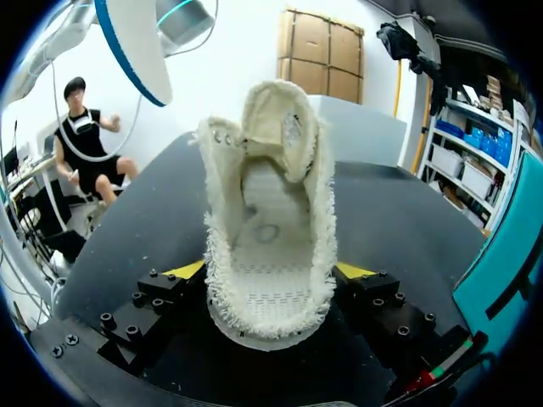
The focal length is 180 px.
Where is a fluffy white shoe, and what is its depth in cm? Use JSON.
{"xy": [270, 256], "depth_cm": 12.7}
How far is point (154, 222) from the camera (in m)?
0.162
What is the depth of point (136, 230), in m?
0.147
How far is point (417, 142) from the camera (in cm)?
157.1
